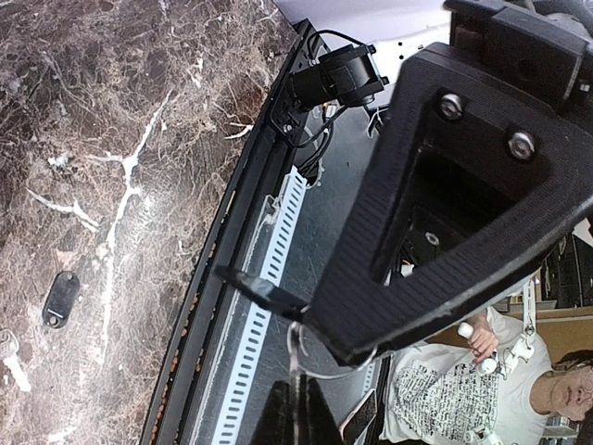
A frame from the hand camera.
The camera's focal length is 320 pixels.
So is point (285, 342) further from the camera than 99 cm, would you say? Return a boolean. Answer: false
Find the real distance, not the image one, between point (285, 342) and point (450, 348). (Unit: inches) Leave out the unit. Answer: 29.1
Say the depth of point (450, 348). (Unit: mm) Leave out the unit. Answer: 876
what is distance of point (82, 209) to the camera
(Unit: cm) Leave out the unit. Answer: 22.7
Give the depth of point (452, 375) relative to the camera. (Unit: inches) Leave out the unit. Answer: 30.5
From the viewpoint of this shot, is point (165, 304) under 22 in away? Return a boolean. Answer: true
